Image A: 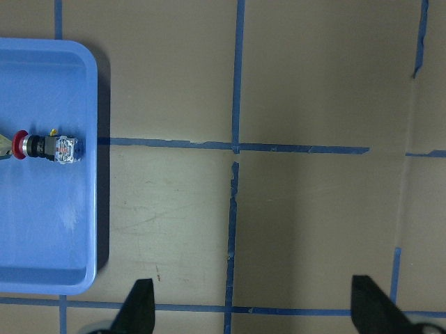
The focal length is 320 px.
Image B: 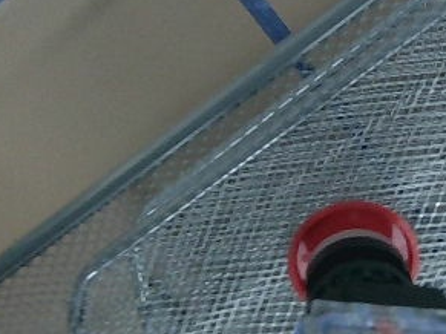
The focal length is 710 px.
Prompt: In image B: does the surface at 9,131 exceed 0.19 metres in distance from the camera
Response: yep

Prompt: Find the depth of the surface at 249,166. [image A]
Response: 0.446 metres

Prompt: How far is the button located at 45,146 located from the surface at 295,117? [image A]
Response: 0.328 metres

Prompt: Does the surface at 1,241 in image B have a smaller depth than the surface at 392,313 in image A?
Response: nope

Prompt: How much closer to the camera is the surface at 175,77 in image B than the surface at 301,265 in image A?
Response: 0.110 metres

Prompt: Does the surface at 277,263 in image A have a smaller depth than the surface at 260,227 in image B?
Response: nope

